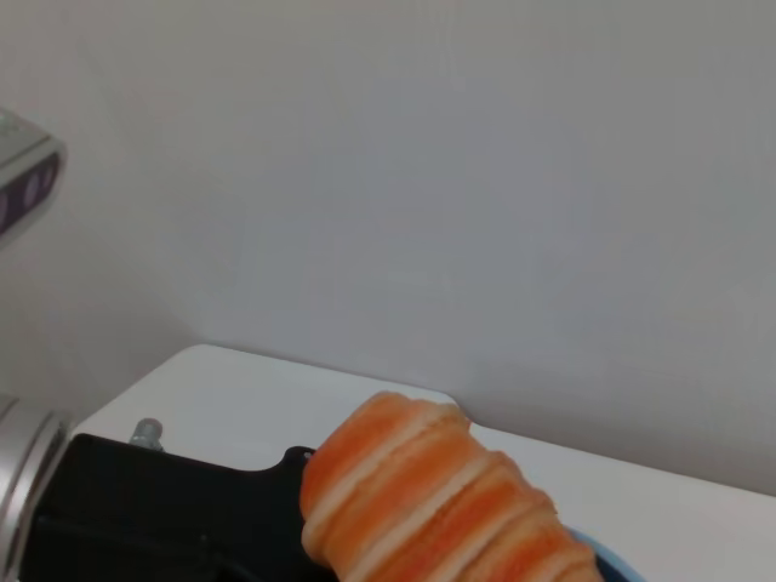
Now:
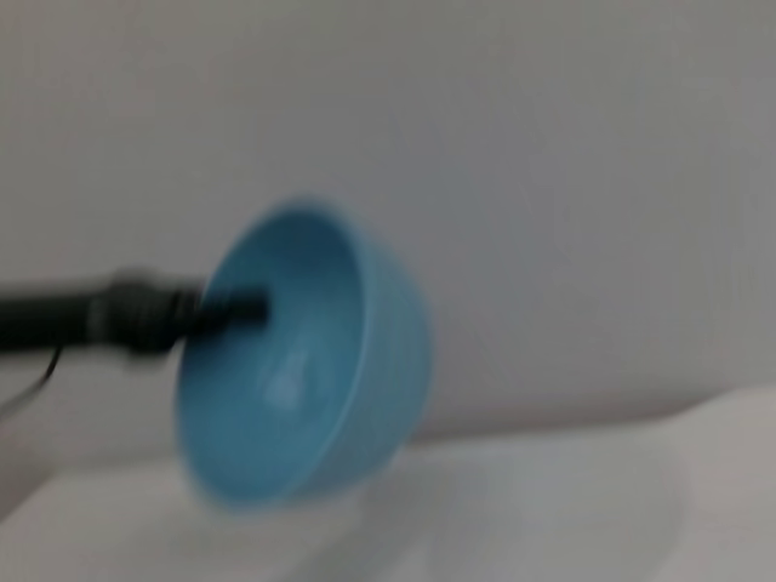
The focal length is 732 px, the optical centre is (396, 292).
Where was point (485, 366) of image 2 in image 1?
[758, 392]
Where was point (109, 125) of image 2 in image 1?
out of view
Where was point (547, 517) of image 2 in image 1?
out of view
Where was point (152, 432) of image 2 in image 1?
[295, 337]
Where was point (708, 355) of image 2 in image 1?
out of view
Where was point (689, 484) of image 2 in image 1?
out of view
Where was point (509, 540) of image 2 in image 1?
out of view
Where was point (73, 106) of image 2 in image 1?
out of view
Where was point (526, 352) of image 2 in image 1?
out of view
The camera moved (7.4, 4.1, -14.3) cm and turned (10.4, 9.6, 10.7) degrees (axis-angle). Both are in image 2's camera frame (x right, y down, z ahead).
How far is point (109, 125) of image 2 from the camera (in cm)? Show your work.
In image 1: out of view, so can't triangulate
Estimated depth: about 56.4 cm
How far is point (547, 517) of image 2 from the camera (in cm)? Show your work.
In image 1: out of view, so can't triangulate
Estimated depth: about 44.6 cm
